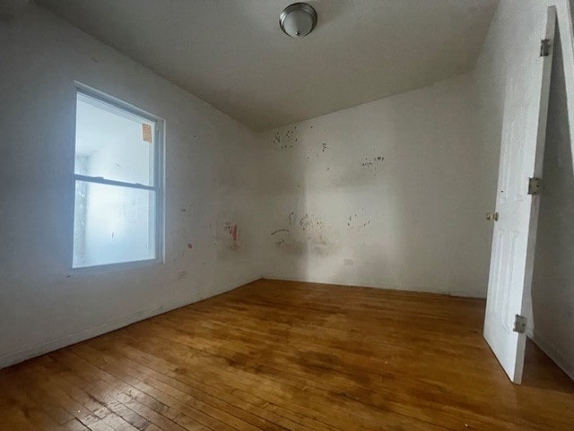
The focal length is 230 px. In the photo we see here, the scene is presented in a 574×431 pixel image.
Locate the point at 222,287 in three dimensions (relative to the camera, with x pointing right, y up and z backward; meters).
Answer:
(-0.96, -1.07, -3.38)

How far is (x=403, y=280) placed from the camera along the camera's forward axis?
3182 millimetres

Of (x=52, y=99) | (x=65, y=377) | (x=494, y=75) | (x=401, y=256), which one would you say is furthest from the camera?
(x=401, y=256)

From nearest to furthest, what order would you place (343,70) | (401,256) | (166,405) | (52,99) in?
(166,405) < (52,99) < (343,70) < (401,256)

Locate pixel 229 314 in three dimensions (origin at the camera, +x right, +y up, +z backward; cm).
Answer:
(-63, -108, -248)

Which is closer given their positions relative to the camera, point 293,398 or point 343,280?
point 293,398

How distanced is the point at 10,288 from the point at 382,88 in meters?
4.15

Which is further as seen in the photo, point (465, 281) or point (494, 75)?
point (465, 281)

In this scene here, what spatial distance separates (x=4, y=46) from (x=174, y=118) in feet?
4.35

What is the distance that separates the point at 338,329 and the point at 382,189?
214cm

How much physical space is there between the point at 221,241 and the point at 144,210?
1150 mm

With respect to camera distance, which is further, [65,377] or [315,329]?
[315,329]

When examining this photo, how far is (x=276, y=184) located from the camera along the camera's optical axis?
416 cm

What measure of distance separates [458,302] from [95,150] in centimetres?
416

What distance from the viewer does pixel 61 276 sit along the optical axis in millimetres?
1802

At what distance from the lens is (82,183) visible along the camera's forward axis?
2.00 m

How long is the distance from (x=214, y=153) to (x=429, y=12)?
2775 mm

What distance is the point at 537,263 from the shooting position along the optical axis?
1655mm

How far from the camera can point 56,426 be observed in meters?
1.06

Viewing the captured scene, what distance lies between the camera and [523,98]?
142cm

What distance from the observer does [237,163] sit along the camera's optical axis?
3.76 metres

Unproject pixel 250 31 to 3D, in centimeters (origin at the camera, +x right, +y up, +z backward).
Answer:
(-33, 168, -208)

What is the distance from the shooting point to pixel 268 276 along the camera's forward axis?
14.0ft
